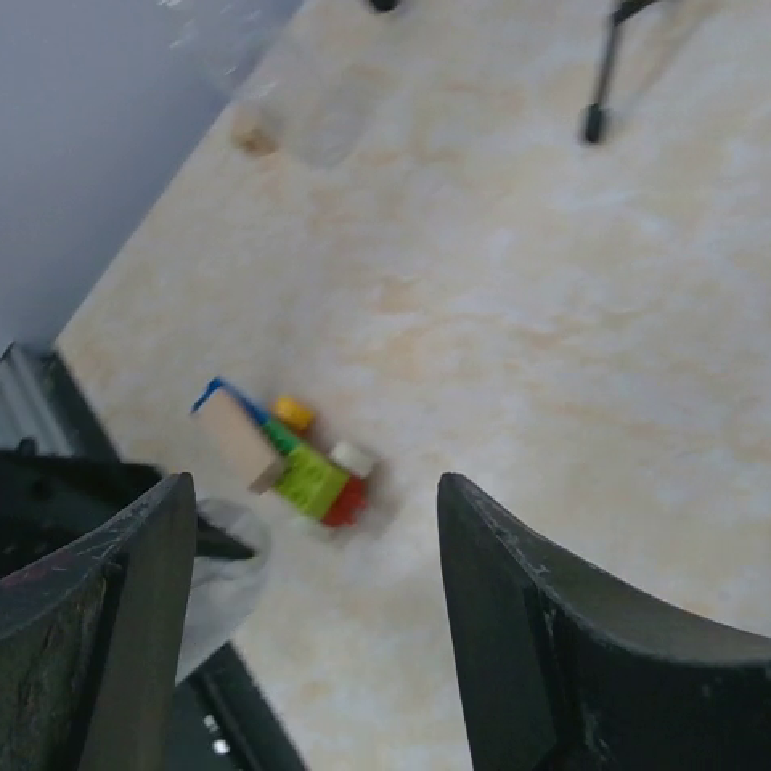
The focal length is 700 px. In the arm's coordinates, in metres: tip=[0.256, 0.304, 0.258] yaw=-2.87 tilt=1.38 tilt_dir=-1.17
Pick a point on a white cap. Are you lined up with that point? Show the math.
White cap: at (352, 456)
Going straight down, the gripper lands at: (601, 629)
Error right in the image ≈ -0.124 m
Error up in the image ≈ 0.108 m
Image right, in the arm's axes = (cos(yaw), sin(yaw)) = (cos(-2.87), sin(-2.87)) = (-0.963, -0.268)
Image up, in the arm's axes = (-sin(yaw), cos(yaw)) = (0.268, -0.963)
Move = error right * image right + error up * image up = -0.124 * (-0.963, -0.268) + 0.108 * (0.268, -0.963) = (0.148, -0.071) m
New position = tip + move = (0.256, 0.304) + (0.148, -0.071) = (0.404, 0.233) m
Length of the move = sqrt(0.148^2 + (-0.071)^2) = 0.164 m
Lined up (within 0.02 m)? 0.164 >= 0.02, so no
